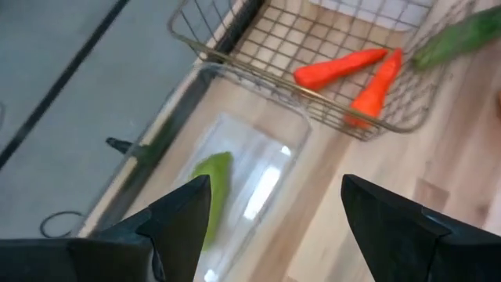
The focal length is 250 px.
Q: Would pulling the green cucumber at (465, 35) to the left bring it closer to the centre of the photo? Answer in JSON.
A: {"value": "yes"}
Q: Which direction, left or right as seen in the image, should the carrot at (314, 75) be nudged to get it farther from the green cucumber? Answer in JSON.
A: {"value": "left"}
